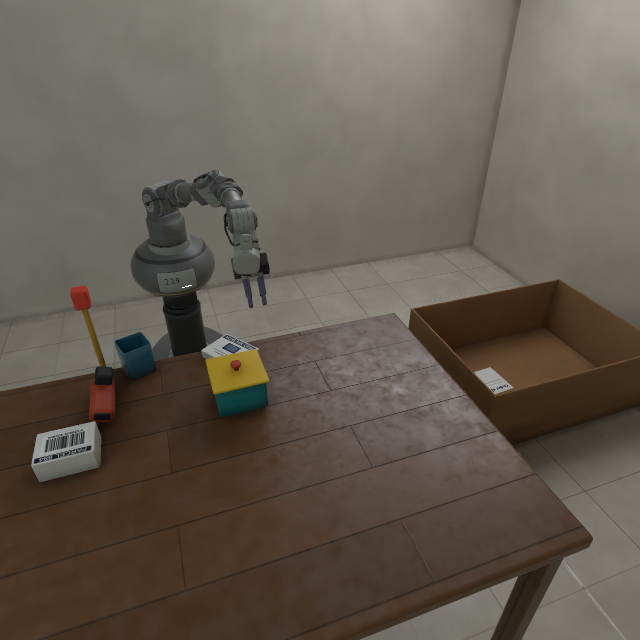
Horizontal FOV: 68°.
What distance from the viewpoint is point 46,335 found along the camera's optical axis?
9.249 feet

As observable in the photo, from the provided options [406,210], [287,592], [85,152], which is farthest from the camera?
[406,210]

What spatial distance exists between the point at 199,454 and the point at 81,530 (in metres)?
0.28

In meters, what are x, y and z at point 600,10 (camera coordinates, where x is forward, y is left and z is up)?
(2.434, -1.434, 1.582)

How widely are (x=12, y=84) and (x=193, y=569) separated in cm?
251.1

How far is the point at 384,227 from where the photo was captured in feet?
11.47

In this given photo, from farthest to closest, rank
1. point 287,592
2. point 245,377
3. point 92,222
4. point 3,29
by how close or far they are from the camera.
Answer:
point 92,222 → point 3,29 → point 245,377 → point 287,592

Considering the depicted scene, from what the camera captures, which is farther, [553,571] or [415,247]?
[415,247]

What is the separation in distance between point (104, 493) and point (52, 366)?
1.81 m

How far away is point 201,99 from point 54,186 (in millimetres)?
945

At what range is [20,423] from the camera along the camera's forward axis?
1.23m

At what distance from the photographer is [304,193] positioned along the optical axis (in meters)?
3.15

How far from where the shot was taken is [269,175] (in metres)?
3.00

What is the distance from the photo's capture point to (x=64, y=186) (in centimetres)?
265.0

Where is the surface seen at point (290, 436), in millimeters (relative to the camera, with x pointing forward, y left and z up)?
(1192, 74, -292)

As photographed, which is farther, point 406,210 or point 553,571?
point 406,210

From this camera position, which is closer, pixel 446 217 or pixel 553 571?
pixel 553 571

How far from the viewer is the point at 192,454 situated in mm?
1144

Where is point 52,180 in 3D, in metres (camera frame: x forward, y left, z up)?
(2.615, 1.469, 0.766)

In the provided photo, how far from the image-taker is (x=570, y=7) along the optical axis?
2.59 meters

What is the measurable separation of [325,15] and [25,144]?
5.749 feet

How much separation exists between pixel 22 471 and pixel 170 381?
0.41 meters

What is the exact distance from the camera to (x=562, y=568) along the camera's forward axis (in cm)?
166.3
